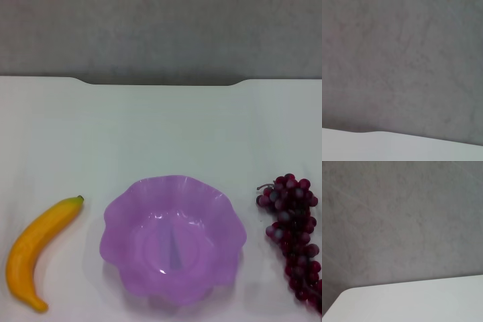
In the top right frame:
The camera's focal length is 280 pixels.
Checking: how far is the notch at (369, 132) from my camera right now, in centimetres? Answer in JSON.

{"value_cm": 56.6}

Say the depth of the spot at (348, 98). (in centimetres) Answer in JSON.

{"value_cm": 56.7}

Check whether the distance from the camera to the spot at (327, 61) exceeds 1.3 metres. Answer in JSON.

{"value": false}

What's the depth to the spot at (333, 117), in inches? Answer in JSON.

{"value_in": 23.0}

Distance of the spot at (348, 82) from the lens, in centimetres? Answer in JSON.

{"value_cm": 55.7}

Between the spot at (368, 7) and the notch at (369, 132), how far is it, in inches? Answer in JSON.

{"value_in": 9.7}

